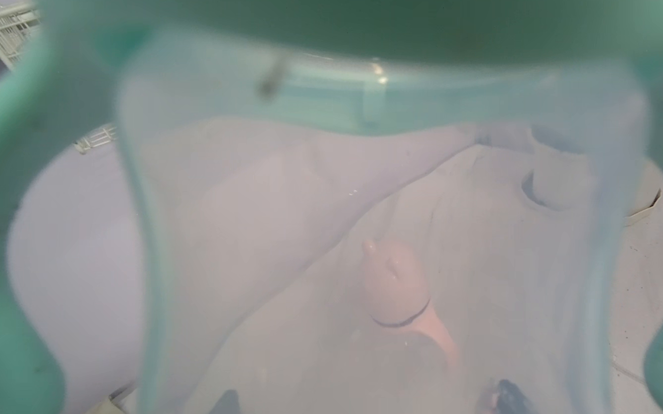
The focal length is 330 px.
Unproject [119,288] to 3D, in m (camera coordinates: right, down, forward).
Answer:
(-0.270, 0.100, 0.470)

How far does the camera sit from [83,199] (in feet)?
1.377

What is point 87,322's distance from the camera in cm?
46.3

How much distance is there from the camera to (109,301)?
1.538ft

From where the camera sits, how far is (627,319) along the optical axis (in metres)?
0.336

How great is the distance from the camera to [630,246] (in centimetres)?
39.9

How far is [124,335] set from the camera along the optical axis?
0.492m

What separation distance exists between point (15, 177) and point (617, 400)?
43.5cm

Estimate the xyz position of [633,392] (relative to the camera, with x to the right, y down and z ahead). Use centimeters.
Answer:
(29.2, 16.9, 28.5)

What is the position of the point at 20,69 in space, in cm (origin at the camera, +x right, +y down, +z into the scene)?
(-6.0, -2.5, 7.4)

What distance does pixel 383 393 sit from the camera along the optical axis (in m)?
0.202

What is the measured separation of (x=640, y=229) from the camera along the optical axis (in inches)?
16.24

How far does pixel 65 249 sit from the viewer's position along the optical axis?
42.7 cm
